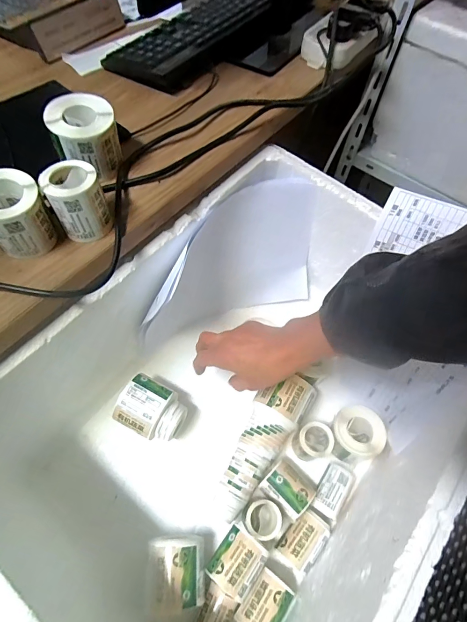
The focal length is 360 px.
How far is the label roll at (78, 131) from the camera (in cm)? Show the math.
Edge pixels: (101, 96), (101, 181)
Actual span ≈ 9.2 cm
Apparent span = 181 - 96 = 85 px
Depth = focal length · actual span / apparent span = 360 · 9.2 / 85 = 39.0 cm
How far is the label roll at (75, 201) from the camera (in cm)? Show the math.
Edge pixels: (61, 161), (90, 242)
Actual span ≈ 8.2 cm
Apparent span = √((90 - 61)² + (242 - 161)²) = 86 px
Depth = focal length · actual span / apparent span = 360 · 8.2 / 86 = 34.3 cm
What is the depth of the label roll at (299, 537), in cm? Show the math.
Edge pixels: (321, 519), (287, 564)
Actual span ≈ 7.1 cm
Apparent span = √((321 - 287)² + (564 - 519)²) = 56 px
Depth = focal length · actual span / apparent span = 360 · 7.1 / 56 = 45.6 cm
